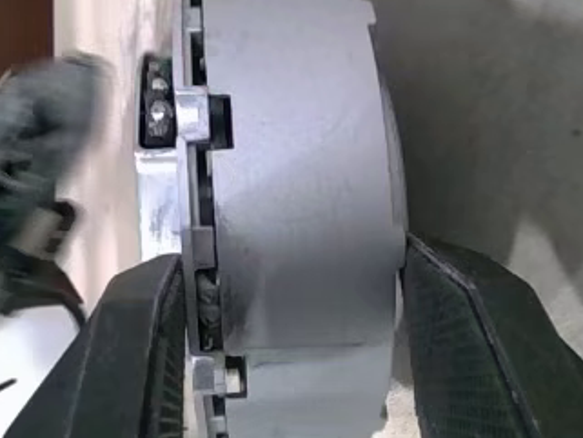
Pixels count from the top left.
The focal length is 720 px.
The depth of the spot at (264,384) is 10.3 cm.
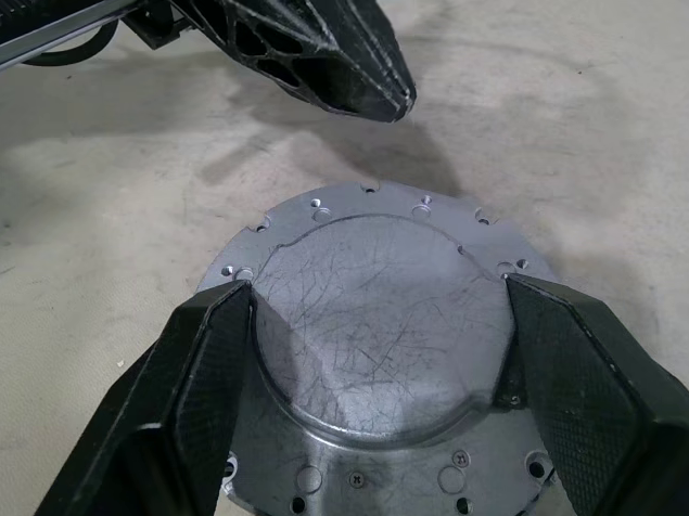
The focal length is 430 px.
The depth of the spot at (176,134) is 20.2 cm.
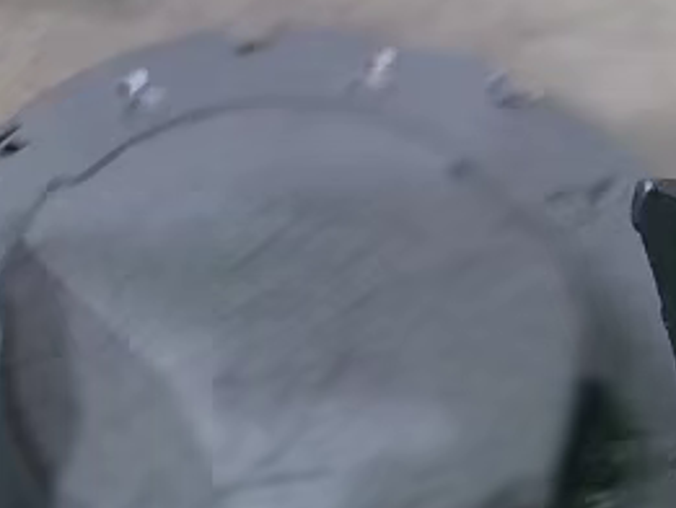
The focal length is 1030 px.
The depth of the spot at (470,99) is 11.6 cm.
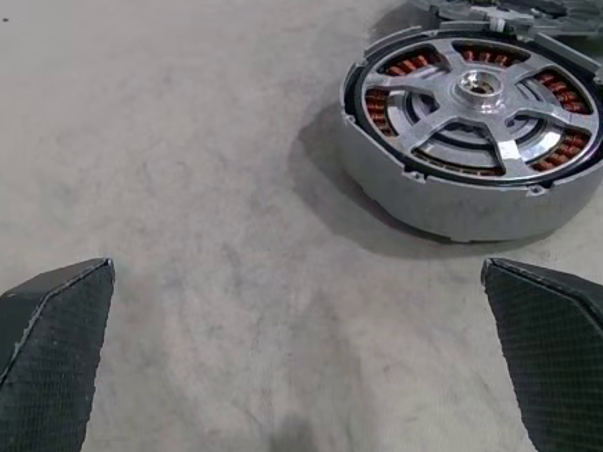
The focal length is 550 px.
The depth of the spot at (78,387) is 8.2 cm.
